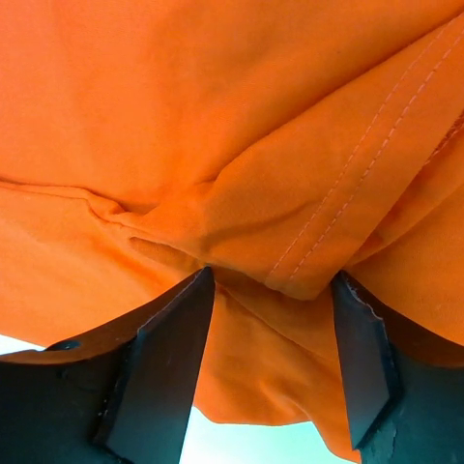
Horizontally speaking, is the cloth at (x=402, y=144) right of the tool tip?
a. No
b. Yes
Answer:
b
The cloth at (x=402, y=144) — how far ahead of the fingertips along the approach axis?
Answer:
11 mm
